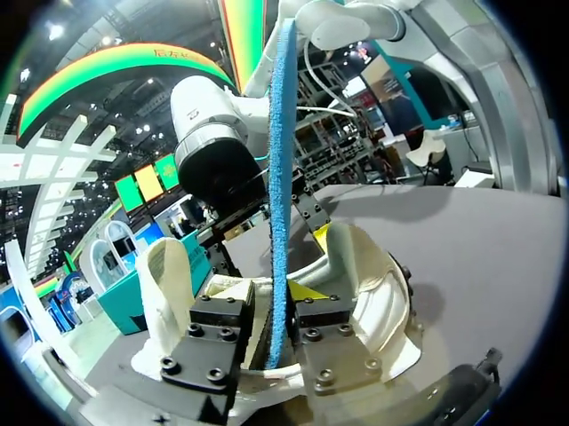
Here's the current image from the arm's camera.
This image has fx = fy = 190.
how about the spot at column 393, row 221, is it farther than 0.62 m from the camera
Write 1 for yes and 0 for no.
0
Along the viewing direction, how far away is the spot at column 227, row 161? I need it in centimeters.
Approximately 15.4 cm.
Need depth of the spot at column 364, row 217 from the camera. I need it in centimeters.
I'd say 37.5 cm.
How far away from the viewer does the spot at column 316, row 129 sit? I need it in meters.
2.292 m from the camera.
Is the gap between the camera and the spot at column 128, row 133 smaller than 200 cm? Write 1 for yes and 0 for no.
0
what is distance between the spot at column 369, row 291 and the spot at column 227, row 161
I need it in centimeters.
They're about 14.3 cm apart.
